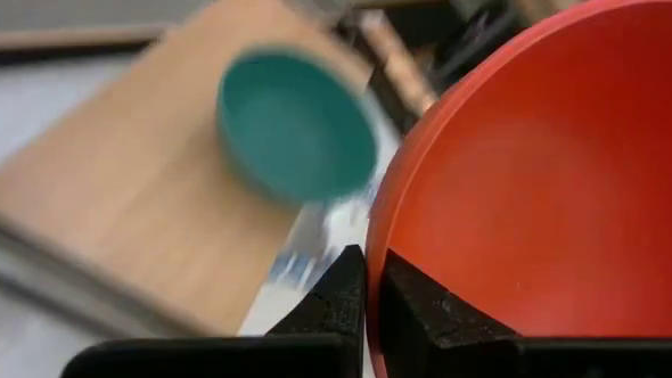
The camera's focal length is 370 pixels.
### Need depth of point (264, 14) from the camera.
about 45.8 centimetres

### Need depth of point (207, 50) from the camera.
about 38.6 centimetres

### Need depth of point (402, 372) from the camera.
about 7.3 centimetres

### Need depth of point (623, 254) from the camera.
about 14.7 centimetres

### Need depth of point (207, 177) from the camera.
about 33.0 centimetres

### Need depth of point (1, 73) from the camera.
about 39.2 centimetres

